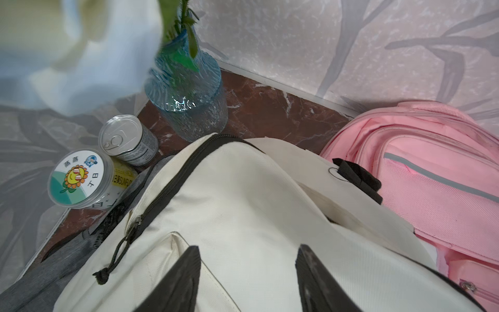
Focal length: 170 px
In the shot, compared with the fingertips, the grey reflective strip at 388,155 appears higher.
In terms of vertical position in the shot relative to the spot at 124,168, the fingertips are further down.
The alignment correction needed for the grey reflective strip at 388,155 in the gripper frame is 23.9 cm right and 4.6 cm down.
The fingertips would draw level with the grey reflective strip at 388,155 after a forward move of 20.2 cm.
